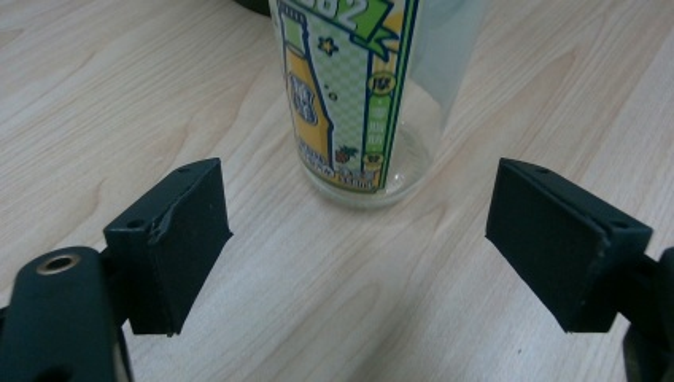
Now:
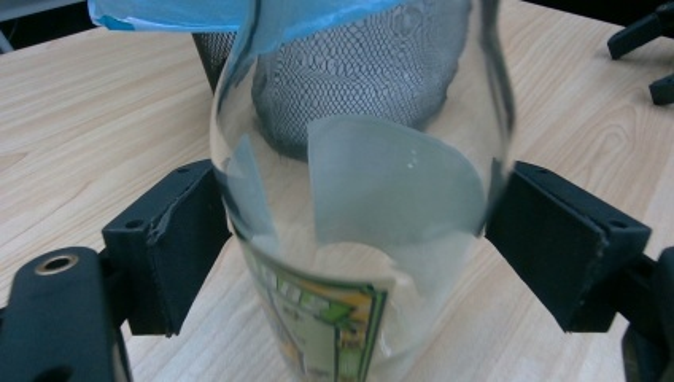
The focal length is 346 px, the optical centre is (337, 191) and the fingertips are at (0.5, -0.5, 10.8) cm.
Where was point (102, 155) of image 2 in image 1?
[101, 27]
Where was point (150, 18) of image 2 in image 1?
out of view
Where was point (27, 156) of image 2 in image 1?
[24, 32]
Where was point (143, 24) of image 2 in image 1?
out of view
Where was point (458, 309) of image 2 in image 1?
[469, 139]
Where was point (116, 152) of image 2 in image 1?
[115, 24]
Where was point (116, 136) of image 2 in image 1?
[112, 9]
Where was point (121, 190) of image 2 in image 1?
[129, 57]
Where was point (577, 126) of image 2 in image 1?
out of view
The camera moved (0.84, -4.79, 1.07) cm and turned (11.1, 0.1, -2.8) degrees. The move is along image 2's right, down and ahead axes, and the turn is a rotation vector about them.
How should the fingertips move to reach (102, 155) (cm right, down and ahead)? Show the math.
In image 1: (101, 27)
Lens distortion: small
With the camera's turn undone = (101, 27) rotated by (-11.1, -0.1, 2.8) degrees = (123, 93)
Disparity in y = 93 − 155 = -62 px
Pixels from centre = 93 − 191 = -98 px
Depth = (focal length × move down − pixels from centre × move ahead) / disparity = (346 × (-4.79) − (-98) × 1.07) / (-62) = (-1657.34 − (-104.86)) / (-62) = -1552.48 / (-62) = 25.0 cm
Right of the camera ≈ -17.2 cm
Down from the camera ≈ -2.7 cm
From the fingertips = (right, down, depth) − fingertips = (-17.2, -2.7, 25.0) − (0.5, -0.5, 10.8) = (-17.7, -2.2, 14.2) cm
If I closed now, would that point be between the fingertips? no
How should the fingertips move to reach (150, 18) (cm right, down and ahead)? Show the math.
In image 1: out of view, so can't triangulate
Estimated depth ≈ 12.5 cm
Right of the camera = (x − centre x) × depth / focal length = (150 − 337) × 12.5 / 346 = -6.8 cm
Down from the camera = (y − centre y) × depth / focal length = (18 − 191) × 12.5 / 346 = -6.2 cm
From the fingertips = (right, down, depth) − fingertips = (-6.8, -6.2, 12.5) − (0.5, -0.5, 10.8) = (-7.3, -5.7, 1.7) cm
If I closed now, would that point be between the fingertips? no
